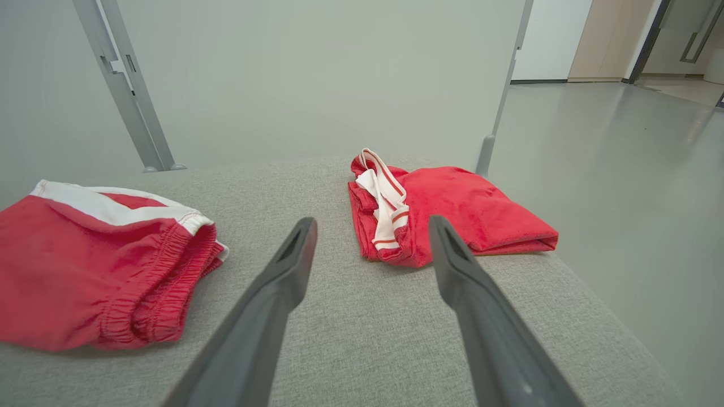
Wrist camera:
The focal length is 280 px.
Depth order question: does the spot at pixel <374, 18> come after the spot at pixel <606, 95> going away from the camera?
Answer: no
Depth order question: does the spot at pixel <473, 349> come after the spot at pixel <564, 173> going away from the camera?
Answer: no
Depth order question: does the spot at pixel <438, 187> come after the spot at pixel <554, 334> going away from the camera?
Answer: yes
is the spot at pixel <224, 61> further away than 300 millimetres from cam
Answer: yes
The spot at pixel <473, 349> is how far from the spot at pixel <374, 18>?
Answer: 771 millimetres
